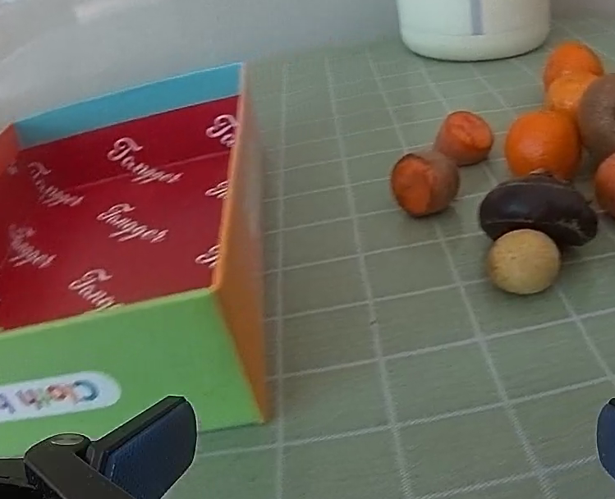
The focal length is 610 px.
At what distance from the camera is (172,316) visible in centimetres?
17.0

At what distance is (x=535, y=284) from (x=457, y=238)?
56mm

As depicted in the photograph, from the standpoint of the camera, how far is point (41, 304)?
28.7 cm

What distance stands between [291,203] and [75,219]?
139 mm

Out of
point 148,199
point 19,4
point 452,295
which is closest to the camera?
point 452,295

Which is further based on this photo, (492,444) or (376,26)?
(376,26)

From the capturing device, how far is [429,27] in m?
0.46

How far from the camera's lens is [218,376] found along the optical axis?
0.18 meters

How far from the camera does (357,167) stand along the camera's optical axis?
0.35 meters

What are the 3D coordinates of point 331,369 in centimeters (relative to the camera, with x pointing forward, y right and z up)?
(21.7, 0.8, -4.3)

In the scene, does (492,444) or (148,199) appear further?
(148,199)

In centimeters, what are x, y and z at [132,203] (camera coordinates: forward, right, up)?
(35.9, -10.6, 2.8)

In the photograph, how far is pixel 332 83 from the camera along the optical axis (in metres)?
0.47

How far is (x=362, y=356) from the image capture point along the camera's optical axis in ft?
0.72

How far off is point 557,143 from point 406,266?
3.82 inches

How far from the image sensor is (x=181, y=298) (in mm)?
167

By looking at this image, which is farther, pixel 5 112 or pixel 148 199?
pixel 5 112

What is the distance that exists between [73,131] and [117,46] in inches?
9.35

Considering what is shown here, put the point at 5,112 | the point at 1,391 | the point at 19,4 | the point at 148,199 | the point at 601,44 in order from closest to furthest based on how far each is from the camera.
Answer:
1. the point at 1,391
2. the point at 148,199
3. the point at 601,44
4. the point at 19,4
5. the point at 5,112

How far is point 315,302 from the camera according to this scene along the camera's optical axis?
0.824ft

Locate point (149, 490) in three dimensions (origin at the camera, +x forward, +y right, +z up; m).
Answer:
(0.110, -0.032, -0.046)

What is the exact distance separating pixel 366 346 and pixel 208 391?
6.4 cm

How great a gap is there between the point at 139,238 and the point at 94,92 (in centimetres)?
34.6
